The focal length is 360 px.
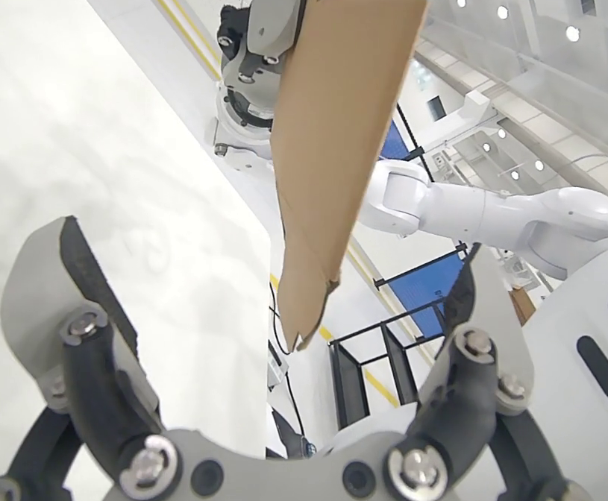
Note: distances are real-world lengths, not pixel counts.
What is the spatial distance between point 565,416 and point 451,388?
1.414 feet

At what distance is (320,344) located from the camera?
232.0cm

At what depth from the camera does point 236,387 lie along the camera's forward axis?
0.481m

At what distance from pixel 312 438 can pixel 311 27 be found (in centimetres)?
191.6

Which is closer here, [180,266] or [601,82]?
[180,266]

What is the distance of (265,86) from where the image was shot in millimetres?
243

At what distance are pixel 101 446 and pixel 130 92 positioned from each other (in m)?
0.592

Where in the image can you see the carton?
(337,112)

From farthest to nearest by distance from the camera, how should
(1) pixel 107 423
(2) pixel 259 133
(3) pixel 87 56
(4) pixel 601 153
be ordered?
1. (4) pixel 601 153
2. (3) pixel 87 56
3. (2) pixel 259 133
4. (1) pixel 107 423

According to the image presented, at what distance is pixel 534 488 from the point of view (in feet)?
0.227

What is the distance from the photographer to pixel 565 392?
398 millimetres

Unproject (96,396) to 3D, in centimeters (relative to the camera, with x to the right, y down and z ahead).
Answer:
(-4.1, 2.9, 6.9)

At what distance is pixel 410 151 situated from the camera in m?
3.362

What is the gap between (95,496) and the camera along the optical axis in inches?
10.33

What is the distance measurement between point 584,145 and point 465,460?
5673mm

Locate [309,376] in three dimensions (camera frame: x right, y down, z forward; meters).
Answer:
(0.032, 0.699, 2.023)

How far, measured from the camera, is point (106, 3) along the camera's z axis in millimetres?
1732

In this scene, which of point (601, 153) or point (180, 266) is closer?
point (180, 266)
